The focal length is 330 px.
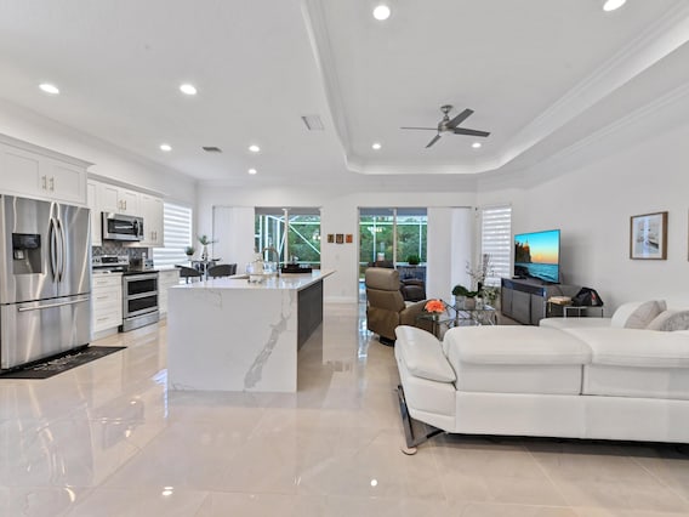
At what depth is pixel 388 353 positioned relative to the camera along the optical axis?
401cm

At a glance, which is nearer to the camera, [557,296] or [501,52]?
[501,52]

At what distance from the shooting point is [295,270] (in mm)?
5121

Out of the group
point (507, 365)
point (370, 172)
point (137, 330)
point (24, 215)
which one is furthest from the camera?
point (370, 172)

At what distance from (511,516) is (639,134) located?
176 inches

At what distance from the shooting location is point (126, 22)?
2.48 metres

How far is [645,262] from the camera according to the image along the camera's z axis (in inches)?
148

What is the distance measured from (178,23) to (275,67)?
0.80 meters

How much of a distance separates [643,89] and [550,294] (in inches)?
105

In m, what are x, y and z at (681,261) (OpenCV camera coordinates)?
(3.51, 0.03, 3.32)

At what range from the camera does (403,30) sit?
2.81 meters

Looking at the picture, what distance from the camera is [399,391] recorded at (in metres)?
2.77

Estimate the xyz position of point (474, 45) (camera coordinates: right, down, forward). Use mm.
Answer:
(1194, -1940, 2987)

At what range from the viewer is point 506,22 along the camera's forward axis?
2670 mm

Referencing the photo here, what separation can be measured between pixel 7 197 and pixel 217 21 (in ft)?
9.29

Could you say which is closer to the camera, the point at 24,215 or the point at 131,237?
the point at 24,215

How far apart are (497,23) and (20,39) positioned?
3.79 m

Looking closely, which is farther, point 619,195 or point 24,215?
point 619,195

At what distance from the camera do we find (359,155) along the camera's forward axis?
6555 millimetres

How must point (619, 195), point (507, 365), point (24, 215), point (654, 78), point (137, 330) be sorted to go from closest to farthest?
1. point (507, 365)
2. point (654, 78)
3. point (24, 215)
4. point (619, 195)
5. point (137, 330)

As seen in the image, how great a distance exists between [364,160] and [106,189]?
14.5 ft

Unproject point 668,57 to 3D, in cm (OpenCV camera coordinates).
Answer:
(270, -167, 265)

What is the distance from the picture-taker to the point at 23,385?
3.18m
